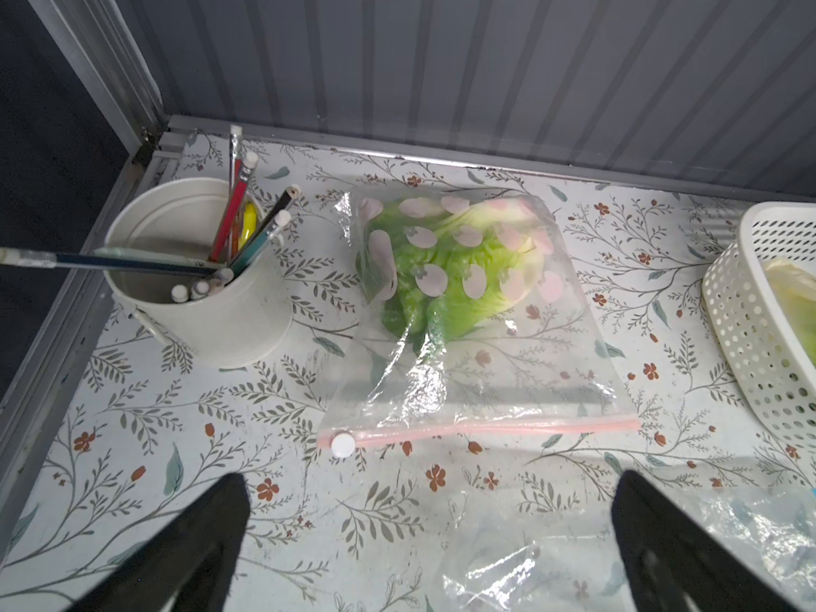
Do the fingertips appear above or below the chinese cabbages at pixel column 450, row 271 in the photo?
below
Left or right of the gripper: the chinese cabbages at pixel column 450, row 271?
right
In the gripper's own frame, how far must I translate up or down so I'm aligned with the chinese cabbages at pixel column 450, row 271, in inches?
down 1.3 in
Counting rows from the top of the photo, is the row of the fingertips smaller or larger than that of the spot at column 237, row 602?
smaller
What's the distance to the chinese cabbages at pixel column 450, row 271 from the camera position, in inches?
around 11.0 in
